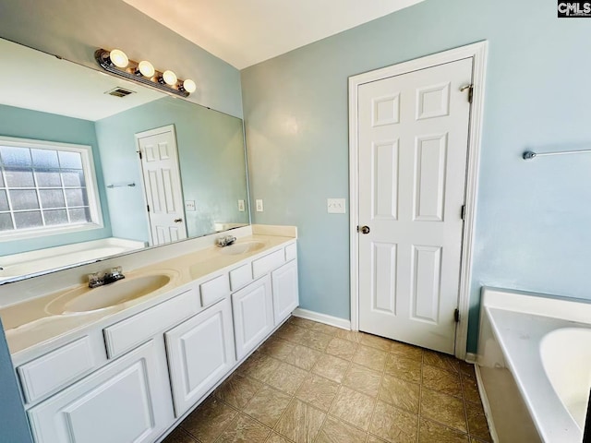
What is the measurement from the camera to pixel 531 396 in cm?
90

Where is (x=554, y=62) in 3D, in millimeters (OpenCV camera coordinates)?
(1394, -857, 1262)

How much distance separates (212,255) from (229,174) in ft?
2.69

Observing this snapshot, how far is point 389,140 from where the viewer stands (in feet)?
5.56

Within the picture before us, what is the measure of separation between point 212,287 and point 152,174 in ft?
2.91

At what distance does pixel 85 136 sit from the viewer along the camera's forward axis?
1.26 meters

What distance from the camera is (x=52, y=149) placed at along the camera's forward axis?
1153 millimetres

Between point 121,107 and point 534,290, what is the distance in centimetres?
274

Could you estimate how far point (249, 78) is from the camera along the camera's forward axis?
7.14 feet

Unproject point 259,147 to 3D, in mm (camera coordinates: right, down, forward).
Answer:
(-340, -712, 2244)

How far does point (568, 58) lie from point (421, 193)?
96 centimetres

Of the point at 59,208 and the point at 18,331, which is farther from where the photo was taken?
the point at 59,208

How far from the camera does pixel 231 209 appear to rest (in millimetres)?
2197

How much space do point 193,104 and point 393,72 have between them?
1.49m

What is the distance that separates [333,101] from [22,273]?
209cm

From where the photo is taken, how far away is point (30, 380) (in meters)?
0.72

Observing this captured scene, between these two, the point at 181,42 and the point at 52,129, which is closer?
the point at 52,129

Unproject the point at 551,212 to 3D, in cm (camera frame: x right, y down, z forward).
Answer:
(148, -5, 135)

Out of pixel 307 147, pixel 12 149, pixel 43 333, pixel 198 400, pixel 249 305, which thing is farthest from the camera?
pixel 307 147

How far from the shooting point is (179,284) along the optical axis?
1170mm

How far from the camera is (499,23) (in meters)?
1.33

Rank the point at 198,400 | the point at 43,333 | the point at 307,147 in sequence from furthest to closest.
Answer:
1. the point at 307,147
2. the point at 198,400
3. the point at 43,333

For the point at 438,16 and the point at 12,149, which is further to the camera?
the point at 438,16
